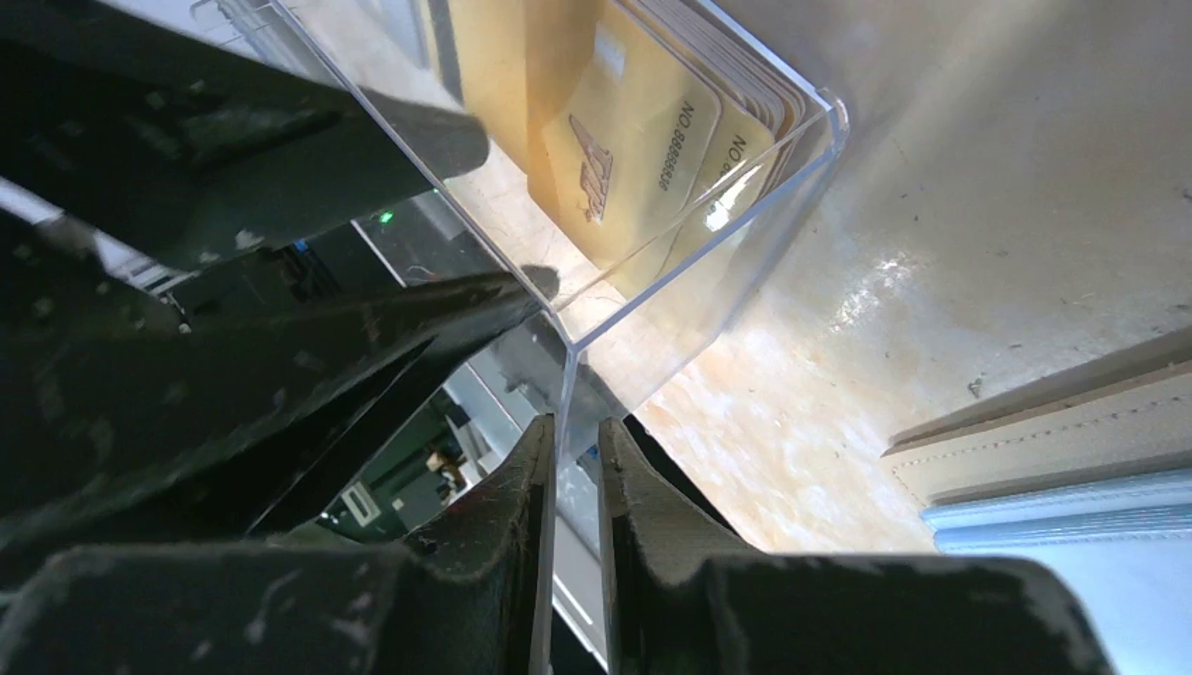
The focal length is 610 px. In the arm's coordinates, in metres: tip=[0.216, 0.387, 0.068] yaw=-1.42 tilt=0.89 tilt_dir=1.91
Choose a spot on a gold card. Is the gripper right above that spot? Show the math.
Gold card: pixel (623, 106)
Going straight down, the gripper lands at: (716, 322)
Offset right in the image ≈ -0.031 m
Offset up in the image ≈ 0.056 m
Image right, in the arm's axes = (cos(yaw), sin(yaw)) = (cos(-1.42), sin(-1.42)) = (0.150, -0.989)
Image up, in the arm's axes = (-sin(yaw), cos(yaw)) = (0.989, 0.150)
Move = offset right * image right + offset up * image up = -0.031 * (0.150, -0.989) + 0.056 * (0.989, 0.150) = (0.051, 0.039) m
Goal = tip + move = (0.216, 0.387) + (0.051, 0.039) = (0.267, 0.426) m
Distance to move = sqrt(0.051^2 + 0.039^2) = 0.064 m
Lined up (within 0.02 m)? 0.064 >= 0.02, so no
